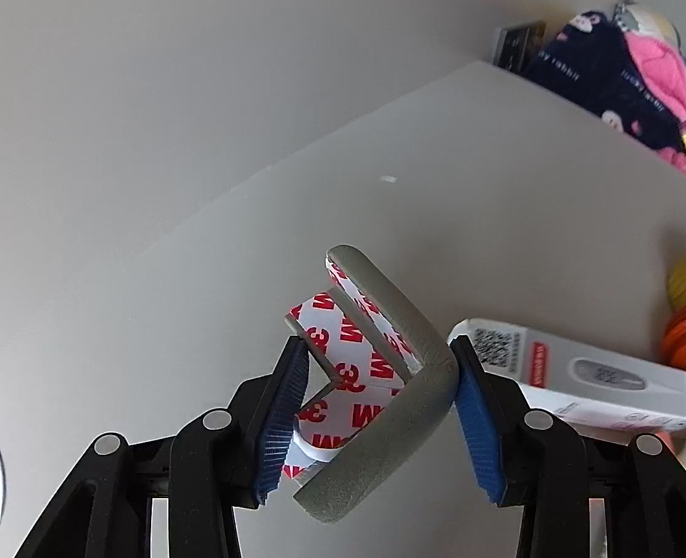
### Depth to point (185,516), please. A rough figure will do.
2 inches

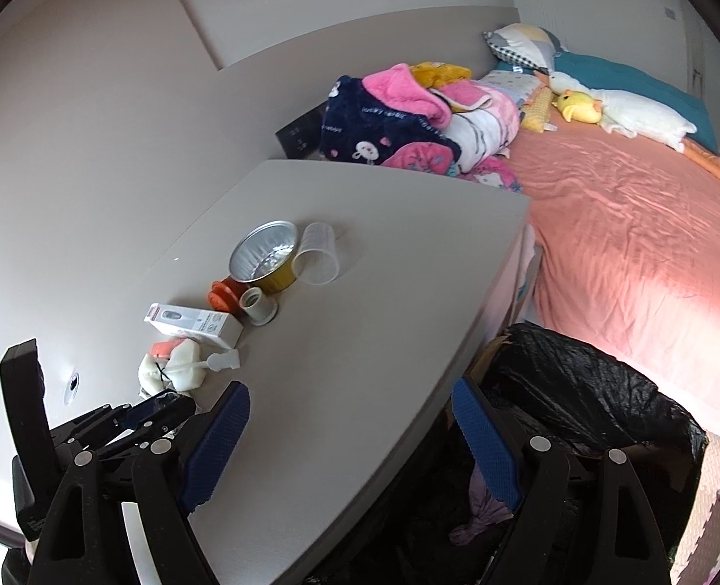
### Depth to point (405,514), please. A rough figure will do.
14 inches

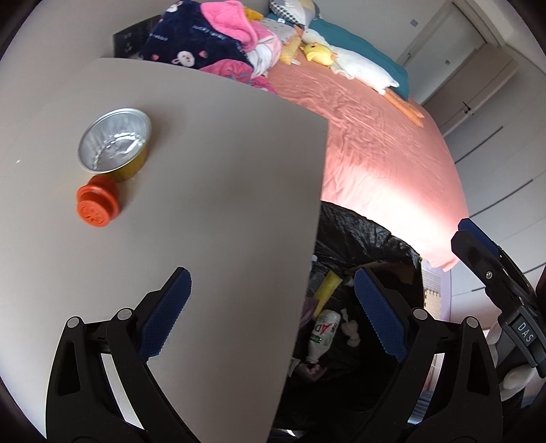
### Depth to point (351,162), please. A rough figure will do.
30 inches

